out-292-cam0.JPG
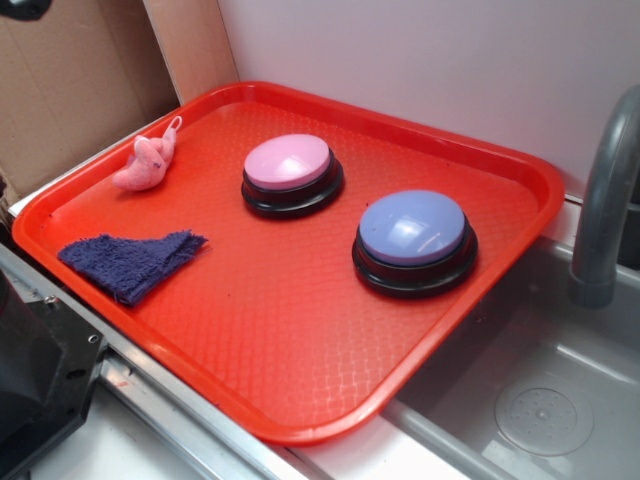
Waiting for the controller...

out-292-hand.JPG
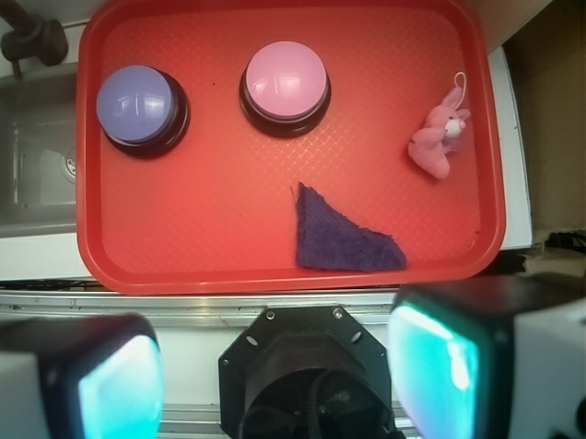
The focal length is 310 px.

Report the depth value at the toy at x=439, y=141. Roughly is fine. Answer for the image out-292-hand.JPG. around 0.28 m
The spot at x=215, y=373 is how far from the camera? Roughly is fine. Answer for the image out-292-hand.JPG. around 0.28 m
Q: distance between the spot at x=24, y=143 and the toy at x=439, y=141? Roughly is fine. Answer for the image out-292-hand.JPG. around 0.42 m
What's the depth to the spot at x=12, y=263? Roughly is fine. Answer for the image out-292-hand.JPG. around 0.28 m
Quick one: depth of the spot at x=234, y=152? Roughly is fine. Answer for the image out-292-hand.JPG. around 0.30 m
